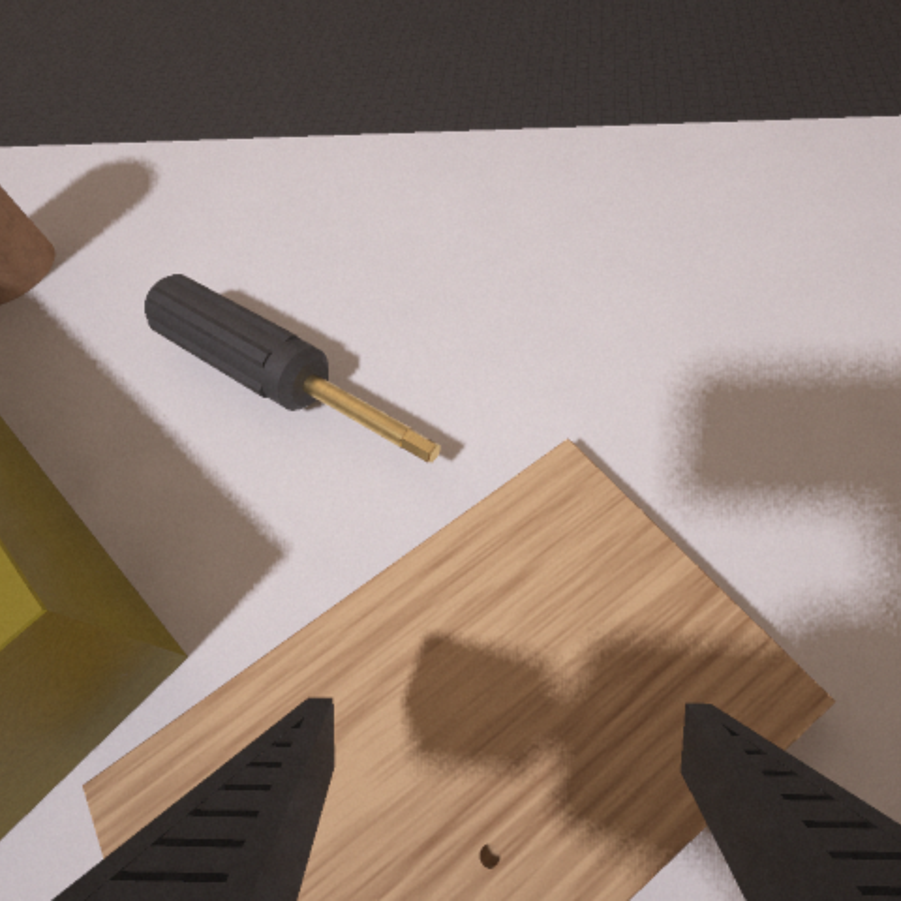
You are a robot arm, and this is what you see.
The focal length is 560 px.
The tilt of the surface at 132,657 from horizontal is 90°.
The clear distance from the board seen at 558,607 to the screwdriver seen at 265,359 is 0.7 inches.
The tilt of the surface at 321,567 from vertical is 90°.
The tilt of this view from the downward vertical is 30°.
